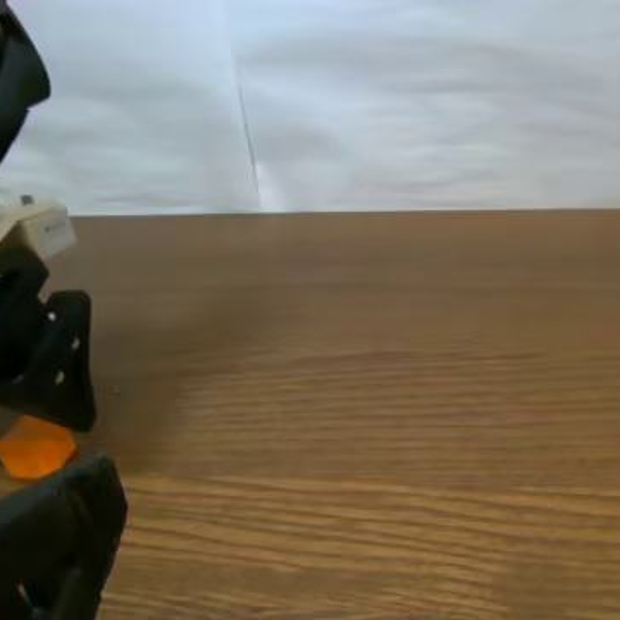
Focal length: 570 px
Is 20 cm more than the distance from the fingertips to the orange cube near (35, 448)?
nope
